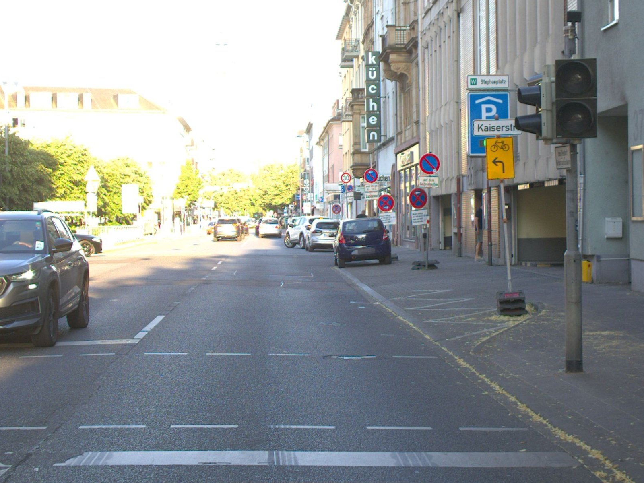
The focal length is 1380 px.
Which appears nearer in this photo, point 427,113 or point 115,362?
point 115,362

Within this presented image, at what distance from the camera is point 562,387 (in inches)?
488

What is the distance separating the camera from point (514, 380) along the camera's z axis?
521 inches

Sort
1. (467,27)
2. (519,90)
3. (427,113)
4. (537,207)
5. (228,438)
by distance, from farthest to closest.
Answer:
1. (427,113)
2. (467,27)
3. (537,207)
4. (519,90)
5. (228,438)

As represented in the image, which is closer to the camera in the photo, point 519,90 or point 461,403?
point 461,403

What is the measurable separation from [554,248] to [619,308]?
18.5 meters

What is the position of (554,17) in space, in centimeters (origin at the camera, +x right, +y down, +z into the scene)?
(525, -502, 3113)

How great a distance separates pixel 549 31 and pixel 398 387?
21.3 m

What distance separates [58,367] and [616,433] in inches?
255

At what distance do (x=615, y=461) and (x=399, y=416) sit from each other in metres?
2.37

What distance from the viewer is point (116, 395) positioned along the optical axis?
468 inches

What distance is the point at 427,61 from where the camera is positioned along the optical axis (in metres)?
58.6

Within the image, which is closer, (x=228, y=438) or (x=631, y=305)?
(x=228, y=438)

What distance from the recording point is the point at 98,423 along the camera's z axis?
10286 millimetres

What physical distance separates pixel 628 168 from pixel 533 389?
14.7 metres

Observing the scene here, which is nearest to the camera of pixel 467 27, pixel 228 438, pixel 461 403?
pixel 228 438

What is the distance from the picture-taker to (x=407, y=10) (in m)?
68.3

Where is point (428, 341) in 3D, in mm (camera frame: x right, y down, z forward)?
(1355, 1266, 17510)

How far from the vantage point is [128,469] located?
8421mm

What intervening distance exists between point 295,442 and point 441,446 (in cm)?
100

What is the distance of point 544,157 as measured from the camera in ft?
107

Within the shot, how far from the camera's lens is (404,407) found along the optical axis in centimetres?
1130

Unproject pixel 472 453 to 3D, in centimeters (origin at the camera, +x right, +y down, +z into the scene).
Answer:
(100, 139, 915)
